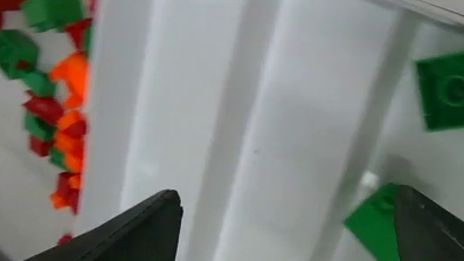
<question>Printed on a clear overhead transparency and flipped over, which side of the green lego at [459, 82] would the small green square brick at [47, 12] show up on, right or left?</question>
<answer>right</answer>
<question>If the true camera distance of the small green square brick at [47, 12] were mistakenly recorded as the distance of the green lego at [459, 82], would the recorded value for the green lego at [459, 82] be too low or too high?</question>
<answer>too high</answer>
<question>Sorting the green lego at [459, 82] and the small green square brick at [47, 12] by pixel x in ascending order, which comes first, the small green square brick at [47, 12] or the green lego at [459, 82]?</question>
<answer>the small green square brick</answer>
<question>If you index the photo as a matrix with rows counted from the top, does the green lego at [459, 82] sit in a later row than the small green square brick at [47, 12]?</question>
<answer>yes</answer>
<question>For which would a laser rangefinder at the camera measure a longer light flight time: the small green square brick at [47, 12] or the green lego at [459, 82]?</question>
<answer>the small green square brick</answer>
